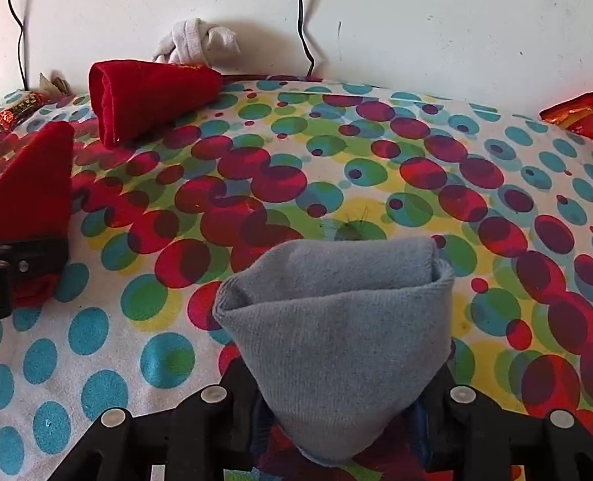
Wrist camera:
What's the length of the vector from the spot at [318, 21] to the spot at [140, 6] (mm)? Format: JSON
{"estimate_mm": 166}

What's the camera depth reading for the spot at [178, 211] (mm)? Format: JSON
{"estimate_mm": 178}

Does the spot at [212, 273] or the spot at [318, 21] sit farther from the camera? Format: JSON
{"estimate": "spot at [318, 21]"}

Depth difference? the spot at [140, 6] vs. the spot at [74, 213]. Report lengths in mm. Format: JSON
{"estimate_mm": 50}

